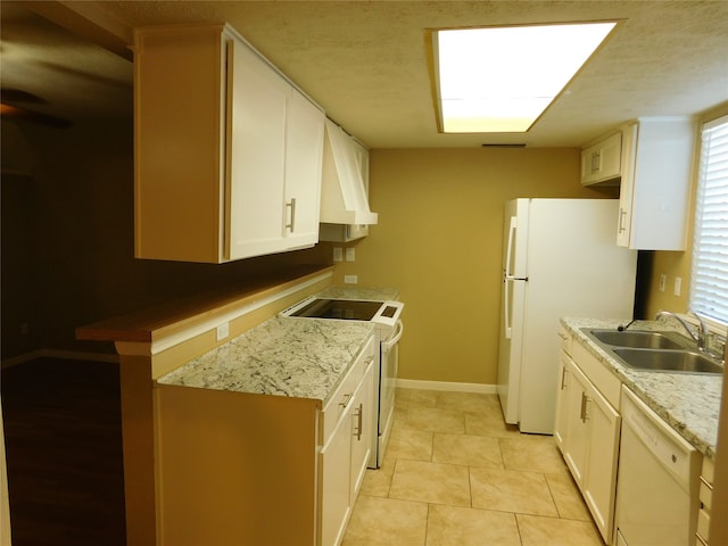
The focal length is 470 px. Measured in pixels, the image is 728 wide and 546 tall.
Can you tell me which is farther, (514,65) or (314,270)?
(314,270)

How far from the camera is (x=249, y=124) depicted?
189 cm

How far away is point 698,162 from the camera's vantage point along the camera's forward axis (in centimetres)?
283

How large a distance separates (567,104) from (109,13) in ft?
7.21

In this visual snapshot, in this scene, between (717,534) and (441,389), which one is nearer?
(717,534)

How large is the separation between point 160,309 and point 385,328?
137cm

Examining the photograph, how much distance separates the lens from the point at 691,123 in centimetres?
285

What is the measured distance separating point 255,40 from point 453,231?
2.79 meters

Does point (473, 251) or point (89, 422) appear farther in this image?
point (473, 251)

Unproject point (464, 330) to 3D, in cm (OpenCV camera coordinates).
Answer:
(92, 53, 434)

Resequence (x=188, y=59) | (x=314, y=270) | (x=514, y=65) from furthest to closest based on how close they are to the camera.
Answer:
1. (x=314, y=270)
2. (x=514, y=65)
3. (x=188, y=59)

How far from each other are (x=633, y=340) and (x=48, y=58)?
3590 millimetres

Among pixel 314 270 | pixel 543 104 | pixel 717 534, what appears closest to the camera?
pixel 717 534

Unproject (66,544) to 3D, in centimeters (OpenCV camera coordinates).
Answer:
(-142, 130, 226)

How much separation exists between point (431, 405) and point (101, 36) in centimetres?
345

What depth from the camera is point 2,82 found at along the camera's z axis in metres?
2.87

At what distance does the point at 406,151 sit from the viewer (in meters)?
4.25

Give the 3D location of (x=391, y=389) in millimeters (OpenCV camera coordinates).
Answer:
(207, 866, 3512)

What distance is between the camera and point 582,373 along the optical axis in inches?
105

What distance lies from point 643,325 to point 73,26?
3274mm

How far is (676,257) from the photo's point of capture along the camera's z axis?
3068 millimetres

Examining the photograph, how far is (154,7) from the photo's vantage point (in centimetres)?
154

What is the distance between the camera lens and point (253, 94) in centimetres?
191
